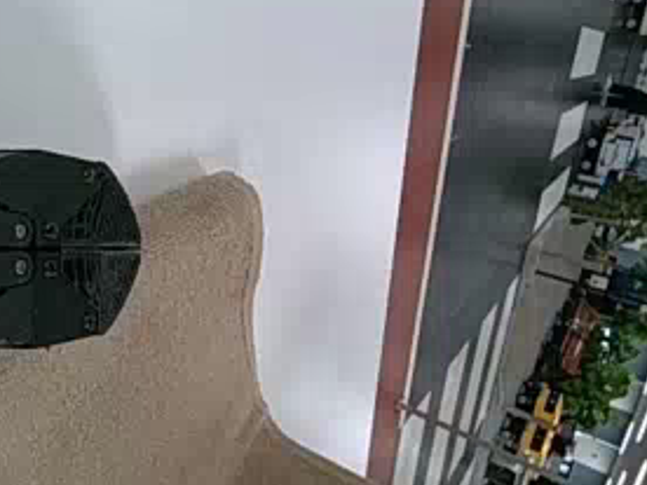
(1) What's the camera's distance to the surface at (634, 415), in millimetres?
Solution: 10237 mm
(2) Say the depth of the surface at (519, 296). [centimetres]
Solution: 655 cm
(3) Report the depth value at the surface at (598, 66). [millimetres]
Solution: 7302 mm
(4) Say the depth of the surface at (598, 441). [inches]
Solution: 408 in
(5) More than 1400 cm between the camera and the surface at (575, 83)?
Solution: No
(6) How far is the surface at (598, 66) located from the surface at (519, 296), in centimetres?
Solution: 357 cm
